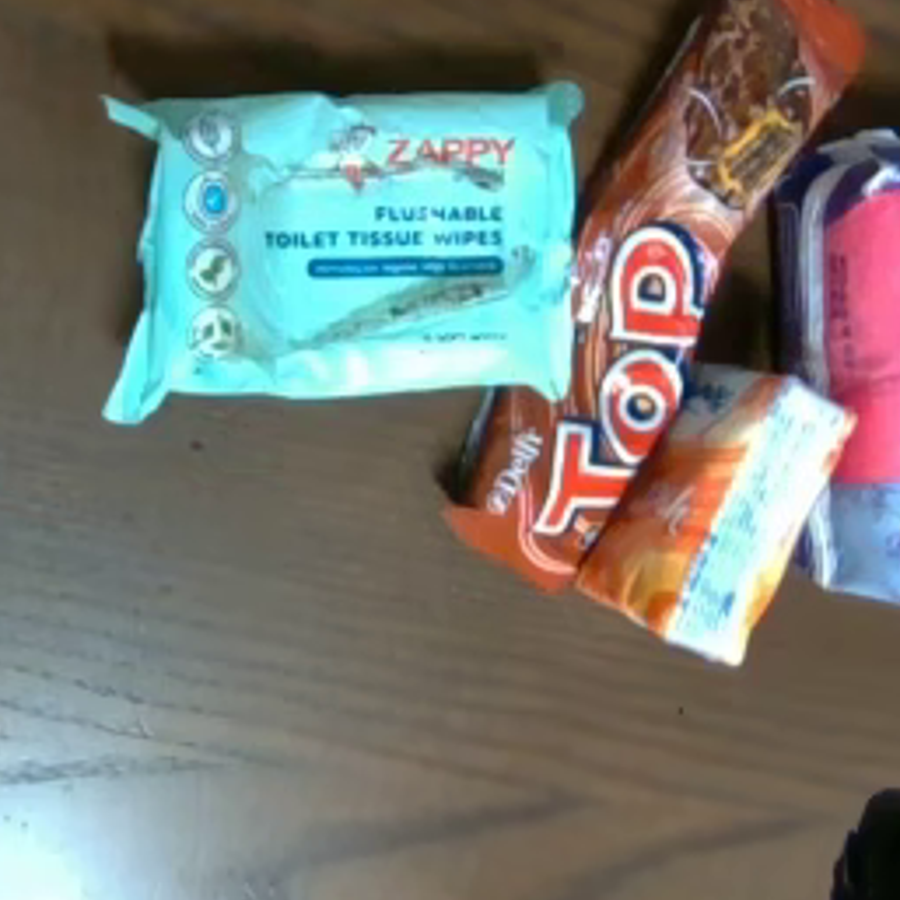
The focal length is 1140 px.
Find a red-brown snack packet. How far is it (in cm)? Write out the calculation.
Position in the image: (754, 82)
Endpoints: (587, 215), (713, 283)
Span in the image = √((713 - 587)² + (283 - 215)²) = 143 px
Real span ≈ 3.8 cm
Depth = focal length · real span / span in the image = 1140 · 3.8 / 143 = 30.3 cm
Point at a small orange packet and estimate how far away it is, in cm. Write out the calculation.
Position in the image: (684, 565)
Endpoints: (652, 629), (779, 375)
Span in the image = √((779 - 652)² + (629 - 375)²) = 284 px
Real span ≈ 7.2 cm
Depth = focal length · real span / span in the image = 1140 · 7.2 / 284 = 28.9 cm
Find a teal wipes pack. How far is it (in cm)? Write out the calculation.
Position in the image: (358, 222)
Endpoints: (140, 260), (567, 246)
Span in the image = √((567 - 140)² + (260 - 246)²) = 427 px
Real span ≈ 10.8 cm
Depth = focal length · real span / span in the image = 1140 · 10.8 / 427 = 28.8 cm
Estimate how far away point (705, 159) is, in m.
0.293
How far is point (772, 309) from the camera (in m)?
0.334
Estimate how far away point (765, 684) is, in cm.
35.7
